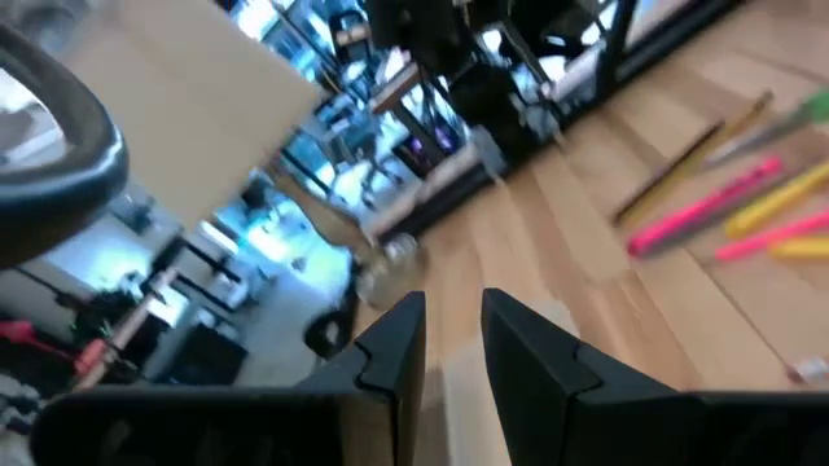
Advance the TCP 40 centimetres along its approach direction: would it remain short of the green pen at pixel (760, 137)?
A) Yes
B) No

B

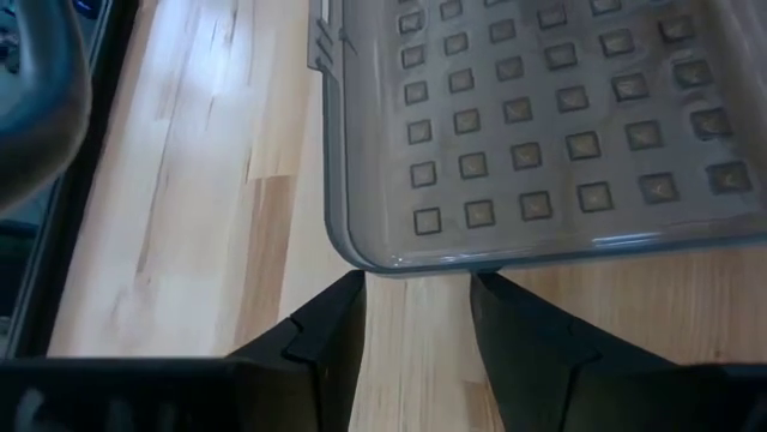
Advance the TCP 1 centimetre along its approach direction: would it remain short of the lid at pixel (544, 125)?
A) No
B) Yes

B

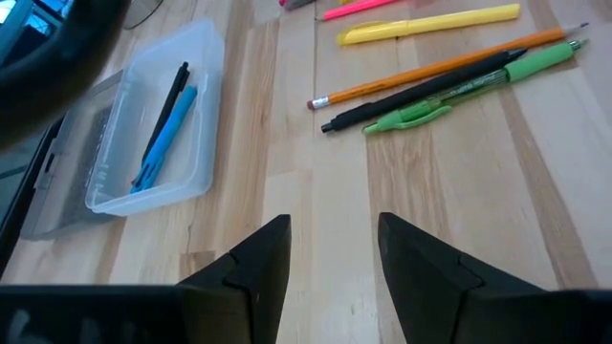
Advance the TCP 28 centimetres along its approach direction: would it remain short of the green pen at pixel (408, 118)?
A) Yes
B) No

B

